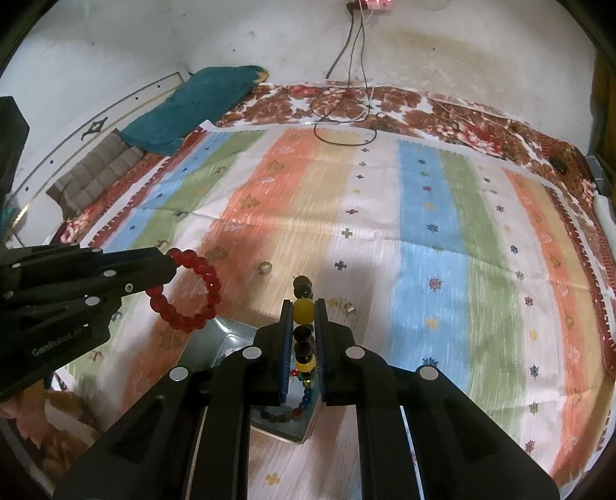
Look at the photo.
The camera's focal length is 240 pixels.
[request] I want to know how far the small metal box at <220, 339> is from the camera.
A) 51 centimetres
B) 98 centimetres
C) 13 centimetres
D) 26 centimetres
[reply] D
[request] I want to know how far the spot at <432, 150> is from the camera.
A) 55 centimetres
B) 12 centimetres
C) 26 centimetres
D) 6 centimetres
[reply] A
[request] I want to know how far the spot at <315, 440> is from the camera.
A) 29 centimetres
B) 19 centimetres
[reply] B
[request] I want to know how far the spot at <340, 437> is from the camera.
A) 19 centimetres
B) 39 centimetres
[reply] A
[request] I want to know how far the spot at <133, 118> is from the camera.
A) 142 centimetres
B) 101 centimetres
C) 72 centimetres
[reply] C
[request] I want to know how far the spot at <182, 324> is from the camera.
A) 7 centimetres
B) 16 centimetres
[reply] B
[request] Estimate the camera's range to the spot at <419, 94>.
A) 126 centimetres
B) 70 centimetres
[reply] B
